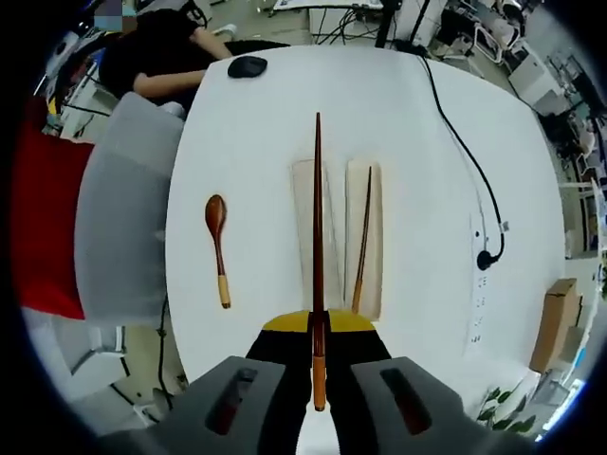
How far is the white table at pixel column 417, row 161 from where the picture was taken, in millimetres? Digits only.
306
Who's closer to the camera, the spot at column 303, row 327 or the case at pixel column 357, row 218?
spot at column 303, row 327
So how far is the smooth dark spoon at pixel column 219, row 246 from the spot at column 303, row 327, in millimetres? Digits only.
252
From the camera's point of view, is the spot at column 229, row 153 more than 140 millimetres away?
yes
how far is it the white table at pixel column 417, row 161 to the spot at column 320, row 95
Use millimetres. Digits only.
220
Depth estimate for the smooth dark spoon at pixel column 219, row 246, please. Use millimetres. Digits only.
295
